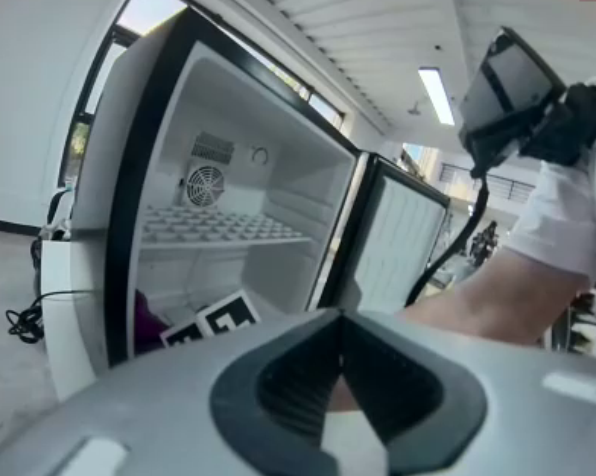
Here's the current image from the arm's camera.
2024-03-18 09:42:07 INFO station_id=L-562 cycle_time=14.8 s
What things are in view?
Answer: An open mini fridge with a shelf inside, black-and-white printed markers, a purple object, dark gripper jaws, a person's arm, a ceiling light and some cables.
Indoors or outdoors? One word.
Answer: Indoors
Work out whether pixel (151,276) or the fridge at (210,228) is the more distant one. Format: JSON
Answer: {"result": "pixel (151,276)"}
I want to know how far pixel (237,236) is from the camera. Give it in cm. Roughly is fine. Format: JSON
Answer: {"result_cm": 35}
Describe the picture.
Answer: A wide-angle view past dark gripper jaws shows an open, mostly empty mini fridge in a bright room, with a person's arm on the right.
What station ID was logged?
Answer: Station L-562
